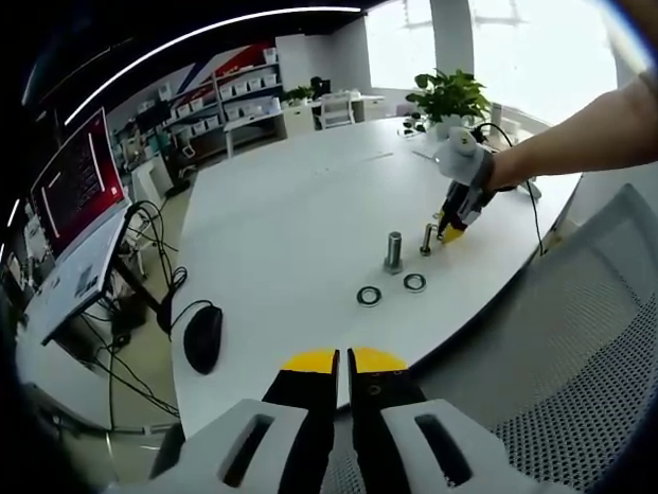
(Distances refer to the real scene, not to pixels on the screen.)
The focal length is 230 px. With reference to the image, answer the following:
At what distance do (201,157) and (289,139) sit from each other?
4689mm

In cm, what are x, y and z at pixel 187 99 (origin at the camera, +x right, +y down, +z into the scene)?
(-351.3, -357.7, 374.3)

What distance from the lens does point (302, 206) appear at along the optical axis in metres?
0.54

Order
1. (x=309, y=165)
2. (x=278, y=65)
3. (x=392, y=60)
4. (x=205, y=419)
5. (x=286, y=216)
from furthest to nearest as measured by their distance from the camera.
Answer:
1. (x=278, y=65)
2. (x=392, y=60)
3. (x=309, y=165)
4. (x=286, y=216)
5. (x=205, y=419)

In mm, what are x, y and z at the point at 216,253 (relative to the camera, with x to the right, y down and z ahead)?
(-250, 15, 455)

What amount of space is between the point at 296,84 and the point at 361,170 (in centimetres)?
521.3

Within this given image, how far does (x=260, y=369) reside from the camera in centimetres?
25.7

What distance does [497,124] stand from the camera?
0.85 metres

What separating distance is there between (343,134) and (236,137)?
455.4 centimetres

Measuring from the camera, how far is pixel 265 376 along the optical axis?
0.25m

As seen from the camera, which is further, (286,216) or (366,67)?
(366,67)

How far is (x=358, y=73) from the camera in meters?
3.70

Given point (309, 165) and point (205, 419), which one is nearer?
point (205, 419)

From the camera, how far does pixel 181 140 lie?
4.06 meters

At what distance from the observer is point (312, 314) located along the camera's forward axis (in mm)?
315

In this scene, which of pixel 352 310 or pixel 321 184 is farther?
pixel 321 184

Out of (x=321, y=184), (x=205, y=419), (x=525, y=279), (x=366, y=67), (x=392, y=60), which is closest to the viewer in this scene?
(x=205, y=419)

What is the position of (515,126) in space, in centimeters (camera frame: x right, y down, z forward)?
(125.4, -83.1, 95.6)

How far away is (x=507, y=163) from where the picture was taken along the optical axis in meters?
0.23

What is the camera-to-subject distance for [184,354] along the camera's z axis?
0.28 m

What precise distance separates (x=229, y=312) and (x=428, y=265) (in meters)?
0.34

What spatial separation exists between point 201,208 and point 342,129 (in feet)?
2.82

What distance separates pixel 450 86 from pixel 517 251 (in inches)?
33.73
